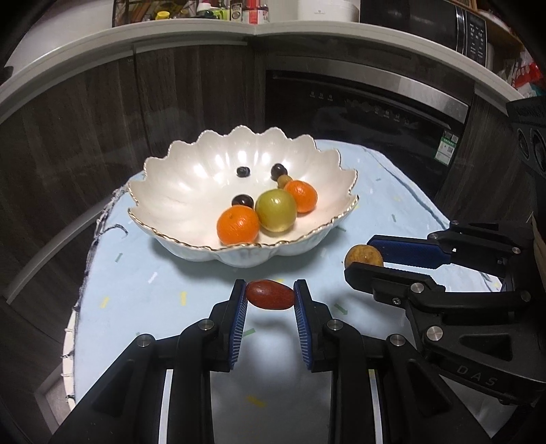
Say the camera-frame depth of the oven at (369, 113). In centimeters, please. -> 43.4 cm.
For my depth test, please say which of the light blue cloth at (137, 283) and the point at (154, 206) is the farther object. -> The point at (154, 206).
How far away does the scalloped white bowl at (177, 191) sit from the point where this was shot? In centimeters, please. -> 28.4 cm.
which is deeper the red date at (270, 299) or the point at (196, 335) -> The red date at (270, 299).
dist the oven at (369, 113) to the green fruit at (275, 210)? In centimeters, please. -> 43.4 cm.
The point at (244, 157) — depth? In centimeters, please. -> 34.5 cm.
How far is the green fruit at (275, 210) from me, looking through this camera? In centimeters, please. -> 22.0 cm.
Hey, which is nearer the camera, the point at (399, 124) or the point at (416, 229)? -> The point at (416, 229).
